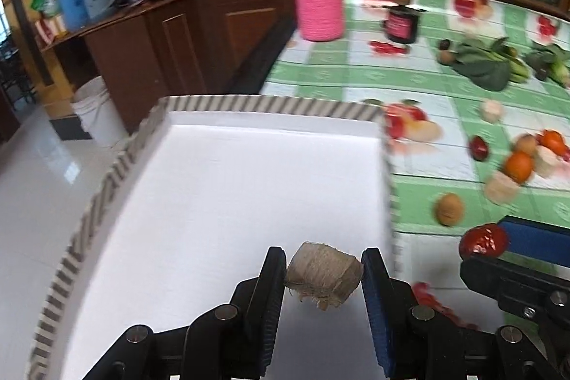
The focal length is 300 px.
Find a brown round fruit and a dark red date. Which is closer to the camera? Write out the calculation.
Brown round fruit: at (450, 209), depth ~ 21.4 cm
Dark red date: at (478, 149), depth ~ 26.4 cm
Depths: 21.4 < 26.4
Answer: brown round fruit
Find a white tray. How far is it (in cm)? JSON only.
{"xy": [228, 179], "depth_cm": 24.9}
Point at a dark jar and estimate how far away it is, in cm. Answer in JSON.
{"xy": [402, 22], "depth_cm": 42.4}
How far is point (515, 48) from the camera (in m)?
0.470
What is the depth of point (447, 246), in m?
0.213
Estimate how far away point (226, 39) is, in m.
1.251
